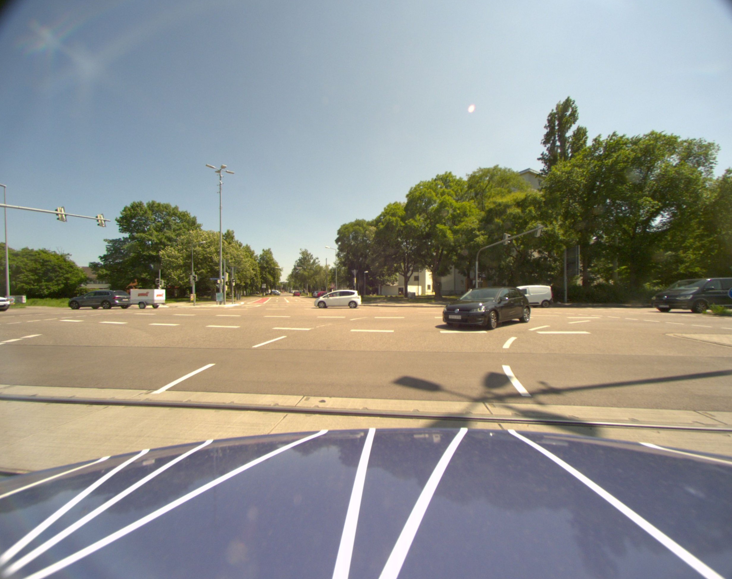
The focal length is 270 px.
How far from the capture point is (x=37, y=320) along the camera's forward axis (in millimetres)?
14919

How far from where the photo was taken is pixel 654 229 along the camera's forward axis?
26701mm

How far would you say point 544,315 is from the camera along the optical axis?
14914 mm

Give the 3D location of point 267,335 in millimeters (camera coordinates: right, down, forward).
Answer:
(-3335, 1576, 9319)

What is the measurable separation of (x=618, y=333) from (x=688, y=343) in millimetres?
1648

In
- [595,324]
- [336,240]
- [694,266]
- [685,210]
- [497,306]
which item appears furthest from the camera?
[336,240]

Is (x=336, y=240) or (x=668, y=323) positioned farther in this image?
(x=336, y=240)

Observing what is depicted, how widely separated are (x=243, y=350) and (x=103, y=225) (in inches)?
792

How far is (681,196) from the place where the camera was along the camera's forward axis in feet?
72.4

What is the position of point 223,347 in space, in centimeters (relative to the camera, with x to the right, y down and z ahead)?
(-402, 164, 776)

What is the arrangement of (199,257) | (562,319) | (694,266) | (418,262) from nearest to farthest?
(562,319) < (694,266) < (199,257) < (418,262)

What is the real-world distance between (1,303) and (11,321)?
11.4 m

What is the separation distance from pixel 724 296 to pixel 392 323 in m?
16.1

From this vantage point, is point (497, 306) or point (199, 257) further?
point (199, 257)

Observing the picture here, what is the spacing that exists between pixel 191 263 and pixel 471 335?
169ft

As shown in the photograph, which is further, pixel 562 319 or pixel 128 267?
pixel 128 267

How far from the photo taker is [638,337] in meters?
7.95

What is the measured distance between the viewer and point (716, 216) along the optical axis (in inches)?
913

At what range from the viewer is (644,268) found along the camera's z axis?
2674cm

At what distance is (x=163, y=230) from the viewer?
60414 millimetres

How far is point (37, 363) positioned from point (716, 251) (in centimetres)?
4824

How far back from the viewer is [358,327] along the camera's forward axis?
10.9 m

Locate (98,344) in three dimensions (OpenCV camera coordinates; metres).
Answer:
(-8.01, 1.65, 8.32)
